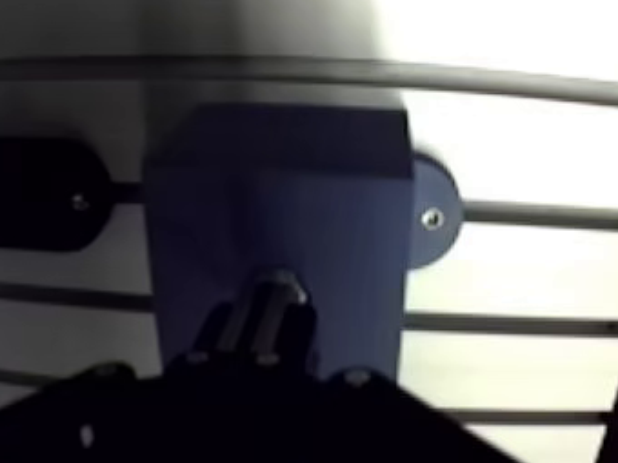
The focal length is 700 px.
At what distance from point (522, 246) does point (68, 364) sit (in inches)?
8.25

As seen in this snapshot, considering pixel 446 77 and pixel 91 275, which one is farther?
pixel 91 275

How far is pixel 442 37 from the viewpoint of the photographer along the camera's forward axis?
230mm

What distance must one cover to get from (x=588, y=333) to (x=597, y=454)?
0.074 meters

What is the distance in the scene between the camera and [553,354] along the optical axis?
0.921 feet

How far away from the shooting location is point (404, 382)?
29.3 centimetres

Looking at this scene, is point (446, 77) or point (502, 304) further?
point (502, 304)

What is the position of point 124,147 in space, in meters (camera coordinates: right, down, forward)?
(-0.071, -0.032, 0.260)

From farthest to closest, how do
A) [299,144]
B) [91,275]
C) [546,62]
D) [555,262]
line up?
[91,275] → [555,262] → [546,62] → [299,144]

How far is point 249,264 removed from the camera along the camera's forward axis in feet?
0.637

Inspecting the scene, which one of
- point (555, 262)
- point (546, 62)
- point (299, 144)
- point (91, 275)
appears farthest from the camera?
point (91, 275)

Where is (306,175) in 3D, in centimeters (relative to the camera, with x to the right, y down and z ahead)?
(-0.1, -1.5, 18.3)

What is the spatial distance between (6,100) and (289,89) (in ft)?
0.379

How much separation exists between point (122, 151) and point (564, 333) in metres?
0.194

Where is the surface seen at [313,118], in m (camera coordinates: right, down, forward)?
(0.001, -0.037, 0.228)

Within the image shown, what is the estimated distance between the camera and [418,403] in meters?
0.119

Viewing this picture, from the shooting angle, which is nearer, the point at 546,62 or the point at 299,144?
the point at 299,144

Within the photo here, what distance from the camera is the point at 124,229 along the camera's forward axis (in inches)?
10.84

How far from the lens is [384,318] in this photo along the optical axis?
196mm

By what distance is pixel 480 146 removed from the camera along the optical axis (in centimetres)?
24.5

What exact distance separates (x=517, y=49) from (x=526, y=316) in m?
0.113

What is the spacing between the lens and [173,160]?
19.0cm

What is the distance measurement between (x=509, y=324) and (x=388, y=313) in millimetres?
106
